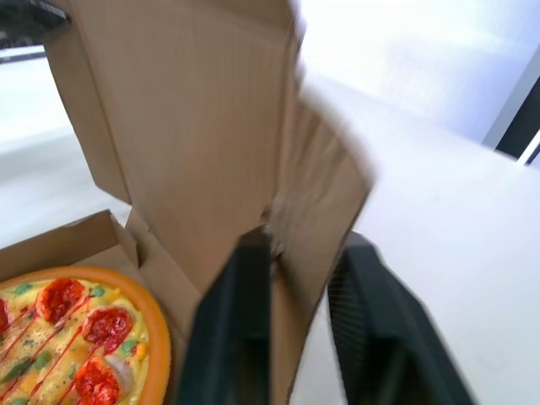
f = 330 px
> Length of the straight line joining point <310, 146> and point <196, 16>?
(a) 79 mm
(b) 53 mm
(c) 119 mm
b
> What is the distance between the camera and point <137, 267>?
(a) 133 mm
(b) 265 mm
b
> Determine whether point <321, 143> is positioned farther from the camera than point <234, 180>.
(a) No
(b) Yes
a
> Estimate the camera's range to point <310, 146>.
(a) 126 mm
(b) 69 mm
b
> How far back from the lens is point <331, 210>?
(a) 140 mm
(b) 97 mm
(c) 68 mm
c
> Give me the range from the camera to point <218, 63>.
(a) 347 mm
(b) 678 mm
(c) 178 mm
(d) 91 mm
d
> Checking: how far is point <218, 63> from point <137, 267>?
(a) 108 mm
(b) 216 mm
b
